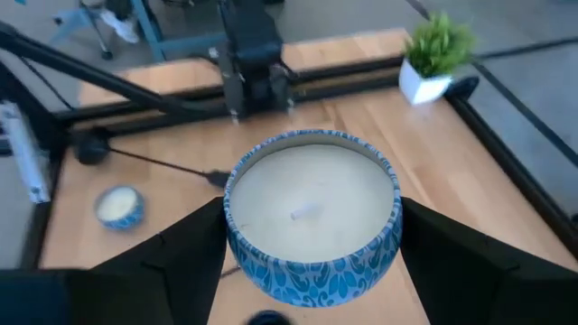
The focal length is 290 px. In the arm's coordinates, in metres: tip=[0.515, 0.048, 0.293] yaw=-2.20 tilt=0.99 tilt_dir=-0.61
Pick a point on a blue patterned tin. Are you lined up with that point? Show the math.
Blue patterned tin: at (312, 212)
Where the gripper would land if lowered straight down: (316, 210)
Error right in the image ~ -0.002 m
Error up in the image ~ -0.005 m
Image right, in the arm's axes = (cos(yaw), sin(yaw)) = (cos(-2.20), sin(-2.20)) = (-0.589, -0.808)
Image up, in the arm's axes = (-sin(yaw), cos(yaw)) = (0.808, -0.589)
Move = error right * image right + error up * image up = -0.002 * (-0.589, -0.808) + (-0.005) * (0.808, -0.589) = (-0.003, 0.005) m
Target = tip + move = (0.515, 0.048) + (-0.003, 0.005) = (0.512, 0.053) m
Distance to move = sqrt((-0.003)**2 + 0.005**2) = 0.006 m
Lined up (within 0.02 m)? 0.006 < 0.02, so yes
